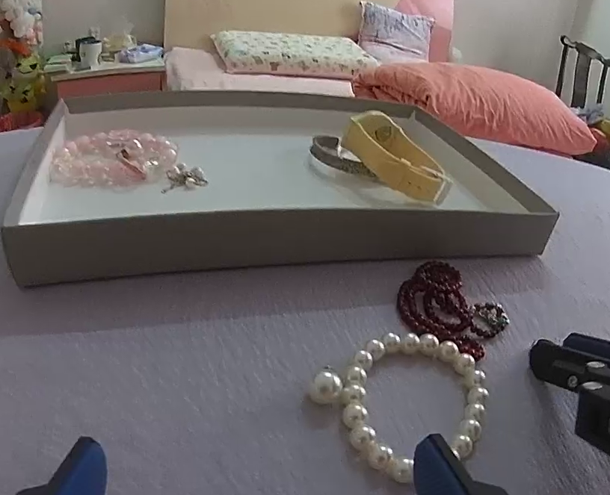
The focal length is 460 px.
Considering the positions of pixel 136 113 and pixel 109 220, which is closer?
pixel 109 220

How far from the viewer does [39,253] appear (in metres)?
0.18

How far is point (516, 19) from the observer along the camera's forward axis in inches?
95.74

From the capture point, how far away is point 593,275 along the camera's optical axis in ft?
0.97

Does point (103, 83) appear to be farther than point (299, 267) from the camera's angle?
Yes

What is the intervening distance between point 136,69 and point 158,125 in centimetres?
155.1

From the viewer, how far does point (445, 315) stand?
0.22 meters

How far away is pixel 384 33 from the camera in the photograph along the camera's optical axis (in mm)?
2073

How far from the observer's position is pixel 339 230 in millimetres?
226

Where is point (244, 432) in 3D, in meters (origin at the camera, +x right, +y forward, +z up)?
(-0.021, 0.148, -0.064)

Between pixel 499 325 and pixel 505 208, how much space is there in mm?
135

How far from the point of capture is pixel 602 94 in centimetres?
233.2

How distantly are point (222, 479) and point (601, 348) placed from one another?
0.18 meters

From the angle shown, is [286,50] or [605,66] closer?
[286,50]

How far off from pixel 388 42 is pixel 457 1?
0.66 m

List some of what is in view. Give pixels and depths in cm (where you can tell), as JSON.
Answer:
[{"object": "grey tray", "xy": [264, 253], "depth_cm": 22.1}, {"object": "nightstand", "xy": [107, 70], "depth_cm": 162.4}, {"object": "pink bead bracelet", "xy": [112, 156]}, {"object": "pearl bracelet", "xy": [413, 413]}, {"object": "yellow watch", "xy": [395, 160], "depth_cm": 30.2}, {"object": "silver bangle", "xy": [331, 156]}]

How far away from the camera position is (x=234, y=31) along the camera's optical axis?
6.334ft

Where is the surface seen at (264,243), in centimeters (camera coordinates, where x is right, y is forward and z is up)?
(-1.9, 21.7, 0.2)
